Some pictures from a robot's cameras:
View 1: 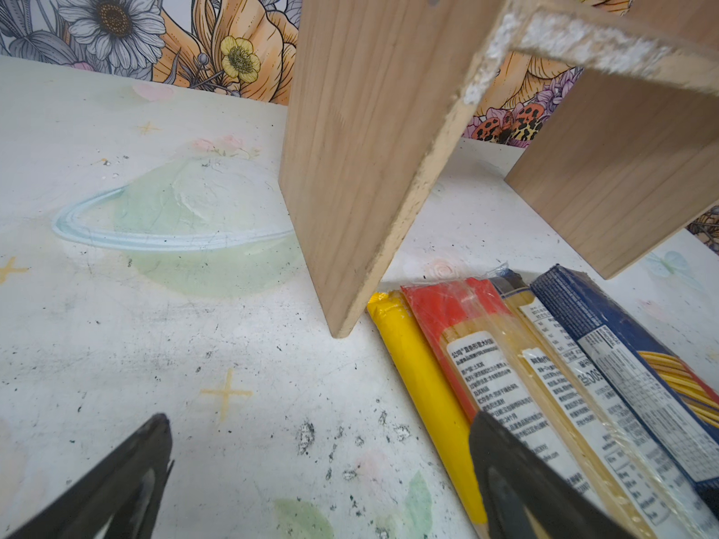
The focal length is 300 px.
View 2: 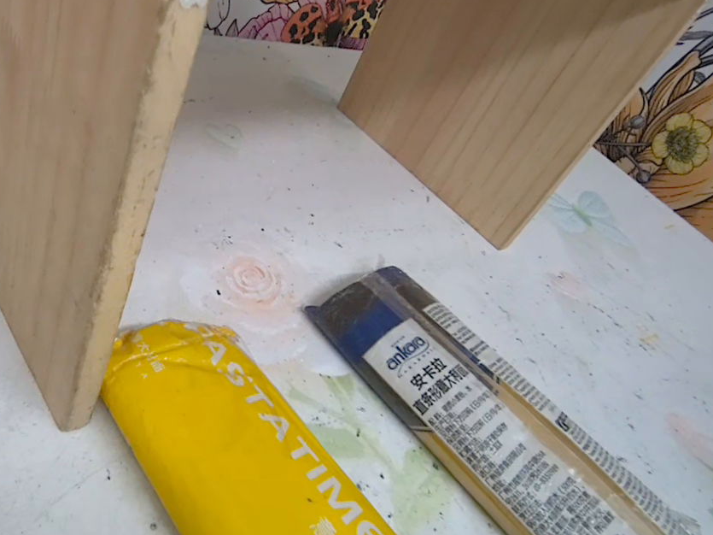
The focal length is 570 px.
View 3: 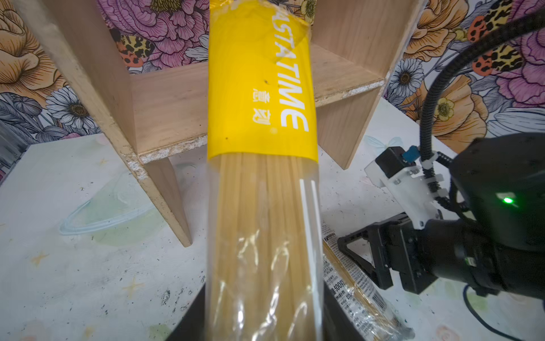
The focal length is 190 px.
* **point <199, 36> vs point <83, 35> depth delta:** 33.9 cm
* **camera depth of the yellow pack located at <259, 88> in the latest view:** 10.1 cm
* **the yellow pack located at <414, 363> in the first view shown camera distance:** 22.9 cm
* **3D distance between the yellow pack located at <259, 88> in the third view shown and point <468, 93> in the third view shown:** 72.0 cm
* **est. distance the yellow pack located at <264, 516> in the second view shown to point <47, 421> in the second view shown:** 10.3 cm
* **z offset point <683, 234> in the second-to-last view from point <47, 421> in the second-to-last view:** 49.4 cm
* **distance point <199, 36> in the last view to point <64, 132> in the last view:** 47.7 cm
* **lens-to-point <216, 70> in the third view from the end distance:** 44.0 cm
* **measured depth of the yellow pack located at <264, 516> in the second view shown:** 22.5 cm
